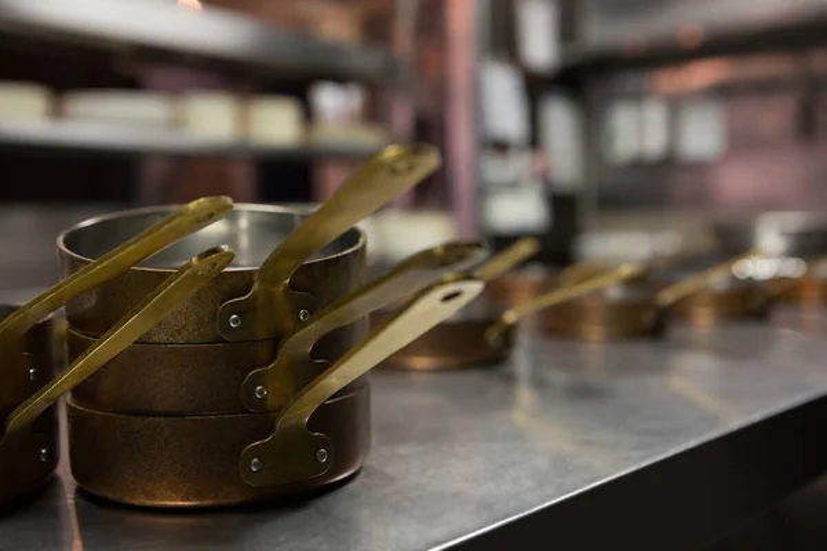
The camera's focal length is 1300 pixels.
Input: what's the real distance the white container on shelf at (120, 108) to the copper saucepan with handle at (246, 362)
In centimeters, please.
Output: 158.8 cm
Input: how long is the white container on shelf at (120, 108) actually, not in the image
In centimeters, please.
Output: 19.0 cm
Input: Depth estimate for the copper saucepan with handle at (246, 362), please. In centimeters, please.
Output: 67.5 cm
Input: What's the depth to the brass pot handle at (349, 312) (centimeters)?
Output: 67.6 cm
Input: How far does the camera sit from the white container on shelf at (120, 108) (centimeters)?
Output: 217.6 cm
